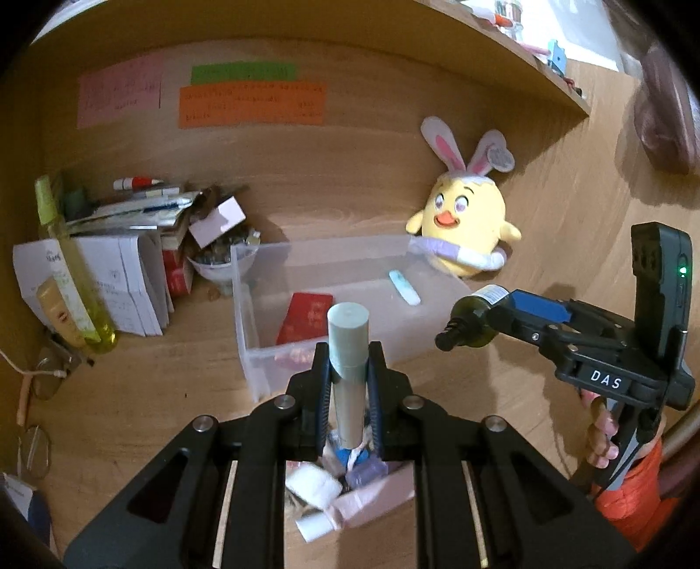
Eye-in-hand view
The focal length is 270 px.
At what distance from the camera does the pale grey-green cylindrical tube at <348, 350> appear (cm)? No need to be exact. Looks like 10 centimetres.
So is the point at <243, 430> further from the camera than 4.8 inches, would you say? Nope
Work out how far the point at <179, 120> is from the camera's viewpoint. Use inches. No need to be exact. Around 10 inches.
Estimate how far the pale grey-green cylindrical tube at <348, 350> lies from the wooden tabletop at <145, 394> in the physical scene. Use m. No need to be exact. I get 0.25 metres.
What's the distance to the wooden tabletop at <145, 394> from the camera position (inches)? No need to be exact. That's 8 inches.
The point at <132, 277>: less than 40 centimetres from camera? Yep
